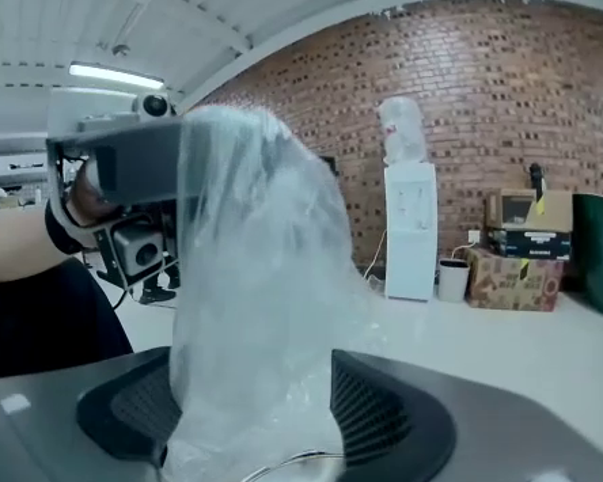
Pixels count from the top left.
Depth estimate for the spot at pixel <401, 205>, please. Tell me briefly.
Depth: 1.23 metres.
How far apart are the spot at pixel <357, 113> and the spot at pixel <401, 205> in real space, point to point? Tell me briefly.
About 0.93 metres.
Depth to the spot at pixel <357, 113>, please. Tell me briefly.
Estimated at 1.59 metres.
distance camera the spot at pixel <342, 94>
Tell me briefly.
Approximately 1.60 metres.
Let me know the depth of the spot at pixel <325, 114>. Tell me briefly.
Approximately 1.71 metres.
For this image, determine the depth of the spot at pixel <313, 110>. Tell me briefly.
I'd say 1.75 metres.
